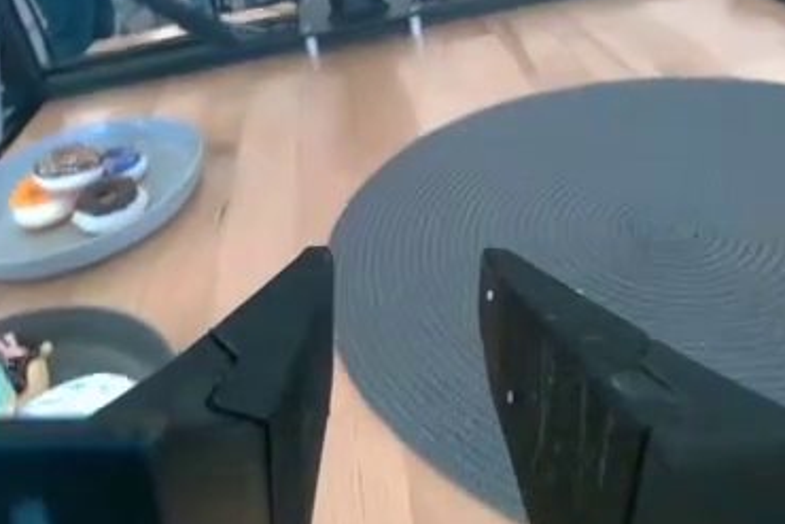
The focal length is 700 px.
tcp to the grey plate at pixel x=5, y=253 along the approach axis, how far
322 millimeters
Need the left-right offset of the grey plate at pixel x=5, y=253 wrt the fingertips.
left 241 millimeters
distance left right from fingers to the small donut at pixel x=39, y=208?
left 222 millimeters
Please estimate how far the small donut at pixel x=39, y=208 lies ahead of the gripper tips along its pointing axis.
340 millimeters
